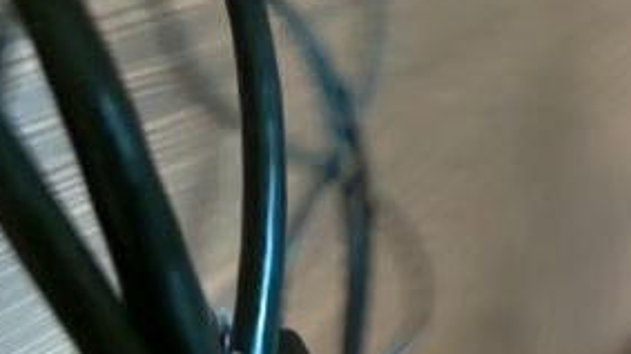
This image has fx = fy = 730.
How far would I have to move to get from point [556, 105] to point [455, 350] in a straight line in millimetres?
Roughly 165 millimeters in a straight line.
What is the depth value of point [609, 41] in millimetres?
Roughly 496 millimeters from the viewpoint.
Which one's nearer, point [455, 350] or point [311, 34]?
Closer: point [311, 34]
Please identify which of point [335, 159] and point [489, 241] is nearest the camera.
I'd say point [335, 159].
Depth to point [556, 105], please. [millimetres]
Point [556, 105] sits about 461 millimeters away.
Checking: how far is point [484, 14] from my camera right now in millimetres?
Somewhere near 424 millimeters.
